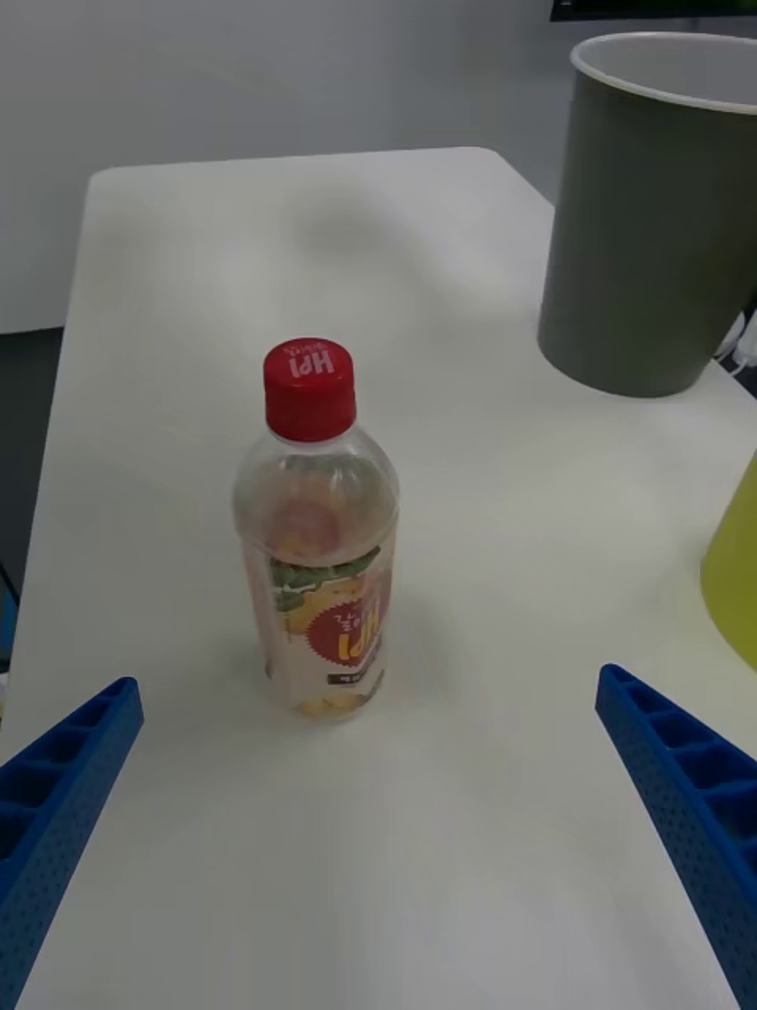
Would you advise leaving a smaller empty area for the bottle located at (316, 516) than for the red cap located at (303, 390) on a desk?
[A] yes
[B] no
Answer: [B] no
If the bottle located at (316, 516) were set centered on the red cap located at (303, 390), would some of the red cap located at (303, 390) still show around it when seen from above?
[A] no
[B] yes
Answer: [A] no
